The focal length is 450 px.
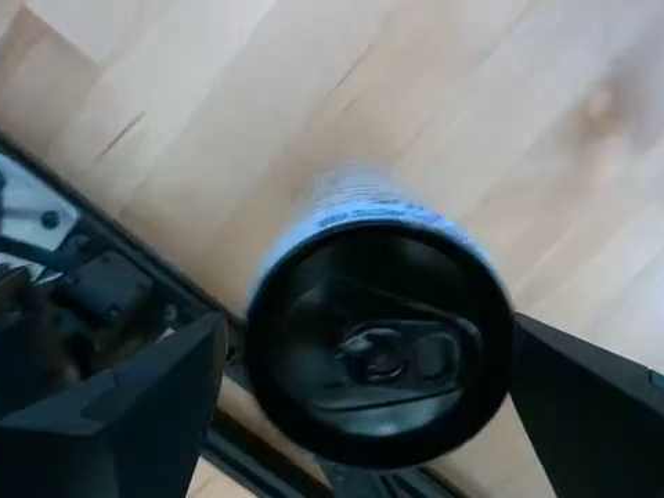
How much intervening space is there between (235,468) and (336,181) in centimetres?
17.7

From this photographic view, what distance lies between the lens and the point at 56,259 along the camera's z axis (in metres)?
0.21

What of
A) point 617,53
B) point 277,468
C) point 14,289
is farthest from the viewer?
point 277,468

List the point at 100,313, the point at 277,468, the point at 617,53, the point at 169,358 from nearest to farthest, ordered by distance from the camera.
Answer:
the point at 169,358 < the point at 100,313 < the point at 617,53 < the point at 277,468

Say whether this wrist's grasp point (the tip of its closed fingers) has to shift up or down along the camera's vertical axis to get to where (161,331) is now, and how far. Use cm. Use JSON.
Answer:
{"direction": "down", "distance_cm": 2.2}

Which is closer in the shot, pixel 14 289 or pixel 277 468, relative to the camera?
pixel 14 289

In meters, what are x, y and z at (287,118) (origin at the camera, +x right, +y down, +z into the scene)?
(-0.023, -0.066, 0.226)

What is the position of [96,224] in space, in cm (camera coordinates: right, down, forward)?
(-11.8, -1.2, 22.0)

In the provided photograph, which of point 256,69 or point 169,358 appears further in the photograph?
point 256,69

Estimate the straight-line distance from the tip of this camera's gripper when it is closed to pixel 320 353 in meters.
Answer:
0.01

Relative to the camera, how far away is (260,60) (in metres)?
0.22

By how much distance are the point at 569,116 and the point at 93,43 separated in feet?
0.78

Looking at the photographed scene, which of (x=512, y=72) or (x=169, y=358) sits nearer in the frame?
(x=169, y=358)

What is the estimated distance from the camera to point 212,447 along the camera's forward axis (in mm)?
256

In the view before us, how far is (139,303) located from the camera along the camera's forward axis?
0.20 meters

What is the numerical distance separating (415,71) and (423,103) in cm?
1.6

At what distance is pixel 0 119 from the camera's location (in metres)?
0.23

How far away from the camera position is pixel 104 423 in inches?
2.25

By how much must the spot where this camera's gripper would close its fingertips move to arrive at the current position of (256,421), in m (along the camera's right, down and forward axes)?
(-0.051, 0.081, 0.151)

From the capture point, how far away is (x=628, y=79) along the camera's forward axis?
0.22m

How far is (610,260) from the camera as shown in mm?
248

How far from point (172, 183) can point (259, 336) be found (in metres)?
0.16

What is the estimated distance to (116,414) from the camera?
6.0 cm

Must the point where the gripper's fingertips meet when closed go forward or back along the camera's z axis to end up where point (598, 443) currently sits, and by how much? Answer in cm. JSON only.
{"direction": "back", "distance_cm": 3.6}

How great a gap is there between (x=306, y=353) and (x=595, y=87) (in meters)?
0.21

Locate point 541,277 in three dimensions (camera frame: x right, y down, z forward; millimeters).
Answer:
(115, 16, 250)

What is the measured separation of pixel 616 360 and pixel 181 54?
0.22 metres
